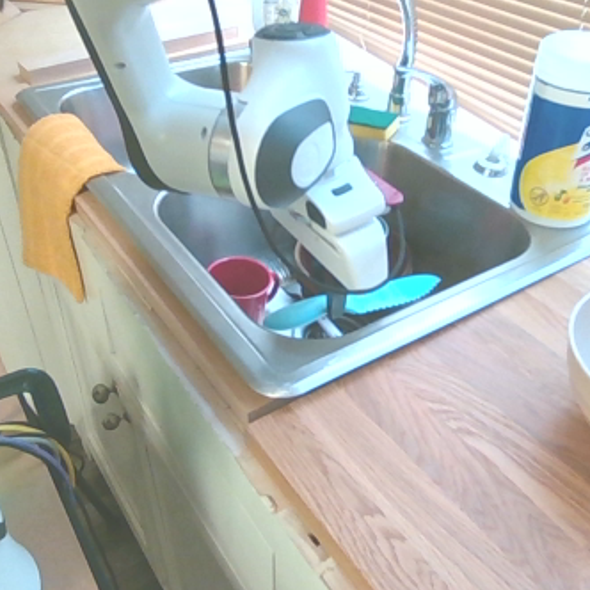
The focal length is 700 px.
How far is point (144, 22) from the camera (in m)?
0.561
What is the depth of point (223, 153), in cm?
58.2
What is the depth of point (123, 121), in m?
0.621
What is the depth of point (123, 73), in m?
0.570
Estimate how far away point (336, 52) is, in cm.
62.9
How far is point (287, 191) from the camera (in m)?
0.593
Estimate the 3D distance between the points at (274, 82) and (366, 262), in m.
0.199
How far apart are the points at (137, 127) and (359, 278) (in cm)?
25.4
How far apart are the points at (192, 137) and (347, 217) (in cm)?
16.4
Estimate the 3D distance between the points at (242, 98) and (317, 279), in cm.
28.6
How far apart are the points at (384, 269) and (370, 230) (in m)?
0.046
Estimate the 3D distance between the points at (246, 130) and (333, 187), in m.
0.138
